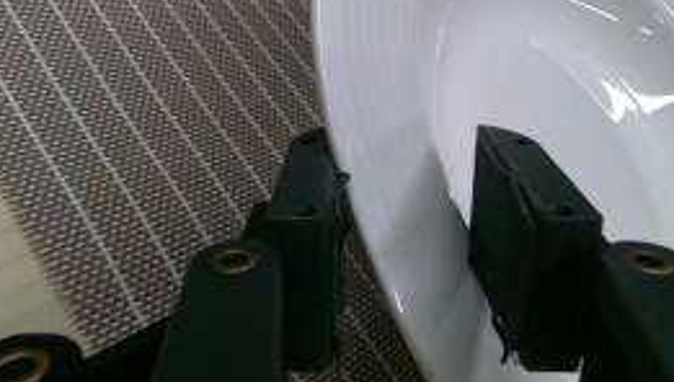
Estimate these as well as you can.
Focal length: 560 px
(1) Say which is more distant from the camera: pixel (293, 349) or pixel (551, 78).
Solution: pixel (551, 78)
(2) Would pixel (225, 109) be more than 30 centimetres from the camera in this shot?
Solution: no
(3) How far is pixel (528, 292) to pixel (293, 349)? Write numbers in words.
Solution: three centimetres
